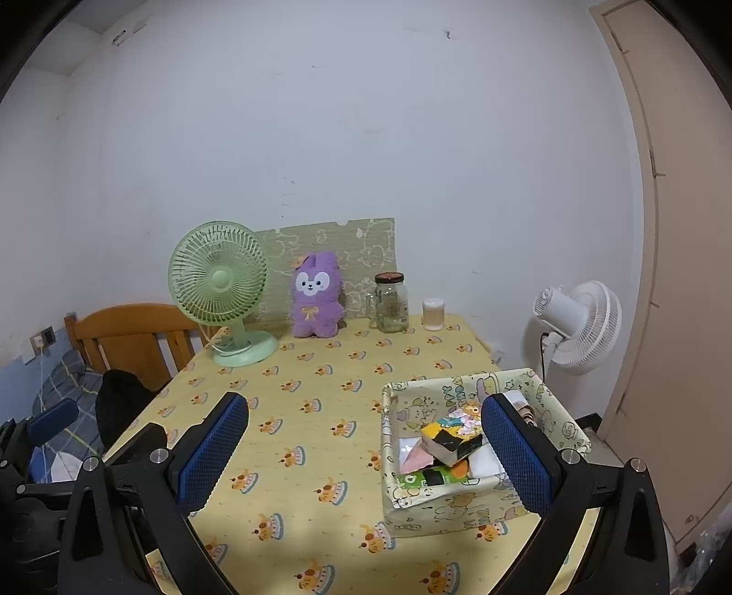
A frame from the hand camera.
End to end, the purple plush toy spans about 22 centimetres.
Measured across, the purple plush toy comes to 12 centimetres.
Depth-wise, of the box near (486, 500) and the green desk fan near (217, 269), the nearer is the box.
